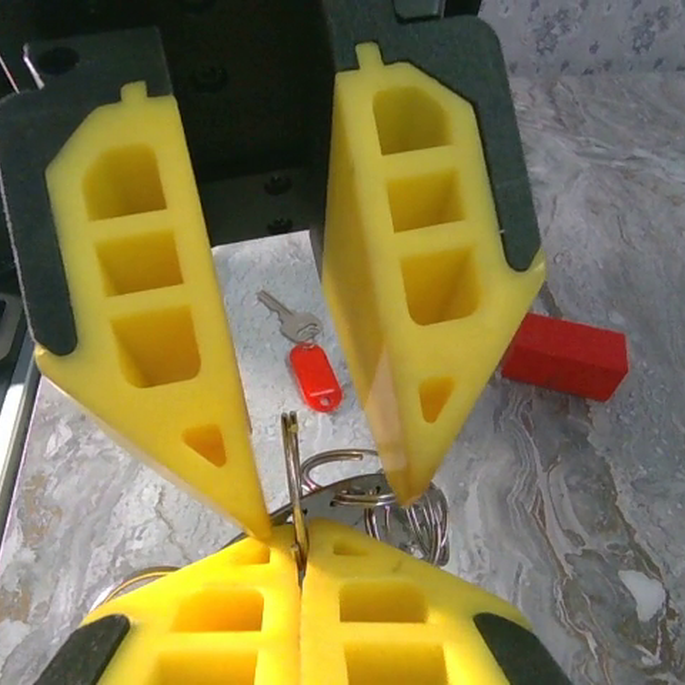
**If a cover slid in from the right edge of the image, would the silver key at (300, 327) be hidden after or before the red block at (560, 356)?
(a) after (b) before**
(a) after

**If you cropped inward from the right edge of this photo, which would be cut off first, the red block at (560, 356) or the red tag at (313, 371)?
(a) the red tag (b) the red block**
(b) the red block

